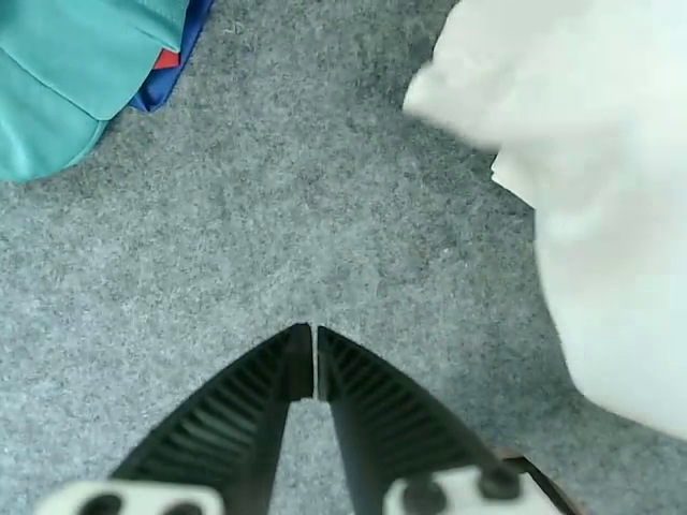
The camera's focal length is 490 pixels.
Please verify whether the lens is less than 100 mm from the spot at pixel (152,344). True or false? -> False
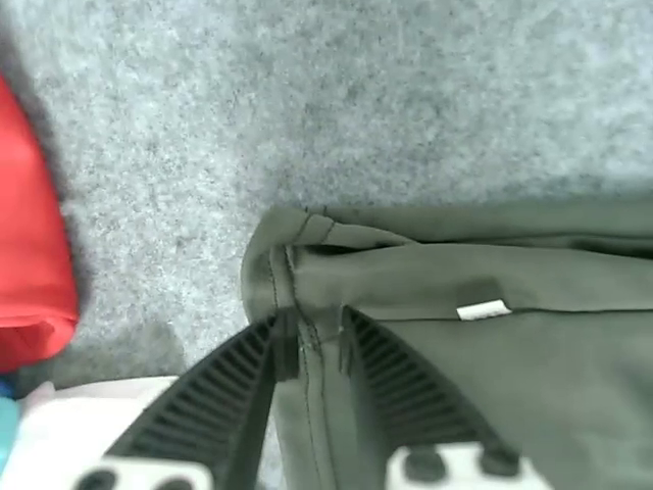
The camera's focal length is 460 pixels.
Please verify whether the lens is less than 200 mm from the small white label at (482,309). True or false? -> True
